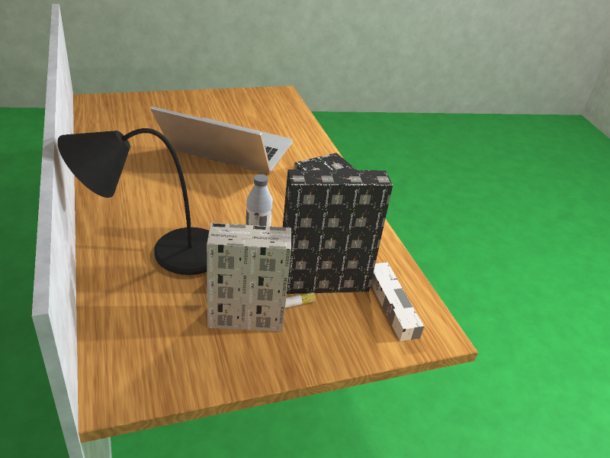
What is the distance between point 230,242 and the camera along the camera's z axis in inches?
40.29

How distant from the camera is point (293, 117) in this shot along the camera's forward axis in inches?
75.04

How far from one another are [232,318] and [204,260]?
196mm

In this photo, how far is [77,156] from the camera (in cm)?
105.5

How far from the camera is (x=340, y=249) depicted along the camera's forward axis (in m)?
1.18

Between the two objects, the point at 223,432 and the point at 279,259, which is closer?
the point at 279,259

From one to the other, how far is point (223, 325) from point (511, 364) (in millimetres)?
1391

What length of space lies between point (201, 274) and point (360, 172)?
1.365ft

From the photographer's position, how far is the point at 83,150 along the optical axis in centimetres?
106.1

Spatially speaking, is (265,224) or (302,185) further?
(265,224)

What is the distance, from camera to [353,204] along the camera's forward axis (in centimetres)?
111.7

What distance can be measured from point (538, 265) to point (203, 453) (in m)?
1.71

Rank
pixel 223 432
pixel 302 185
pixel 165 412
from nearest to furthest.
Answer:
1. pixel 165 412
2. pixel 302 185
3. pixel 223 432

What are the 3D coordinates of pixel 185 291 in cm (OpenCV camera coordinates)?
(-25.1, 13.1, 121.7)

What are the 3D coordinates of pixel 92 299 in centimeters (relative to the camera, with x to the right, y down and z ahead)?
(-43.0, 14.3, 117.2)

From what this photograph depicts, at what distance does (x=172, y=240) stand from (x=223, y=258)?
1.070 feet

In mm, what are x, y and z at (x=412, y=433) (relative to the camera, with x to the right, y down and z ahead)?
(344, 655, 1860)

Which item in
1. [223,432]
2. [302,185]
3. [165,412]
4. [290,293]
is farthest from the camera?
[223,432]

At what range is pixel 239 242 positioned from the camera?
1.03 meters

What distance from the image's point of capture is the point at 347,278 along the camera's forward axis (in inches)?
48.70

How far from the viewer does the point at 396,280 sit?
1.25m

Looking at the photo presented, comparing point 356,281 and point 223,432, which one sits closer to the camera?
point 356,281

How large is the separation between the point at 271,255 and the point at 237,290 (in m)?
0.11
